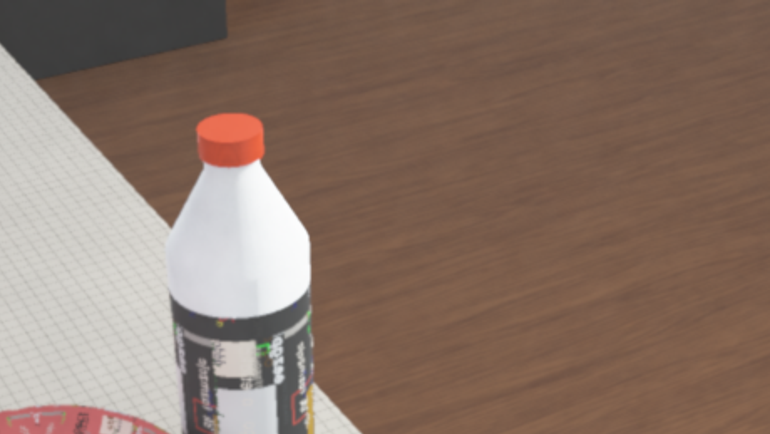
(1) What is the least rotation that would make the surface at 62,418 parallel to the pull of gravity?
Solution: Roughly 20°
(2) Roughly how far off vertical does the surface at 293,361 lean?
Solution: Roughly 0°
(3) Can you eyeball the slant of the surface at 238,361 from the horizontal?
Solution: Roughly 90°
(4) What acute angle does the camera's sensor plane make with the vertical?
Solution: Roughly 29°
